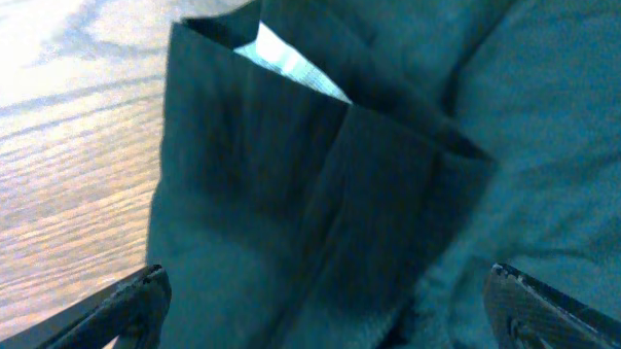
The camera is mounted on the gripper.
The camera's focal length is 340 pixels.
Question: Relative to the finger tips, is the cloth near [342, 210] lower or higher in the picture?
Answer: higher

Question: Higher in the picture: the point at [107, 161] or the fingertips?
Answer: the point at [107, 161]

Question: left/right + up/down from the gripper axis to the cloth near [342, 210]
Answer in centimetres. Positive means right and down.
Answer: [0.8, 2.6]

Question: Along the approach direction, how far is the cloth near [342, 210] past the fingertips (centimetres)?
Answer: 7.6

